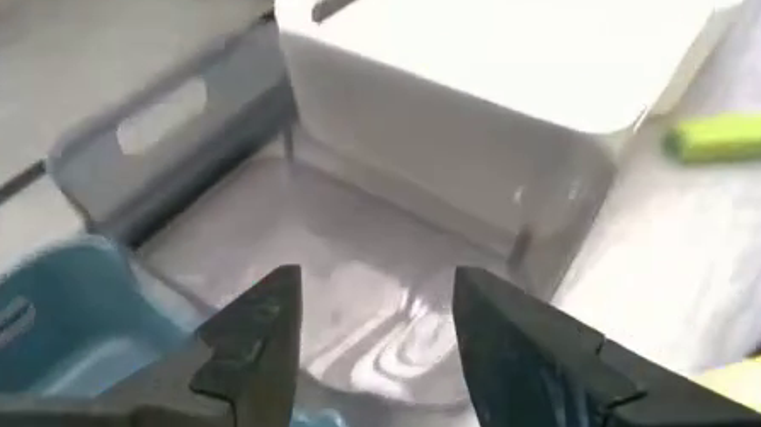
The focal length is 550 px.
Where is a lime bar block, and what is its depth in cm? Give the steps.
Position in the image: (736, 135)
Endpoints: (744, 113), (746, 159)
Apparent span = √((746 - 744)² + (159 - 113)²) = 46 px
Physical span ≈ 2.7 cm
Depth = focal length · physical span / apparent span = 550 · 2.7 / 46 = 32.3 cm
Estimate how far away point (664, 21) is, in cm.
28.6
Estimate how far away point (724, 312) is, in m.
0.25
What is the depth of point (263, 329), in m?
0.08
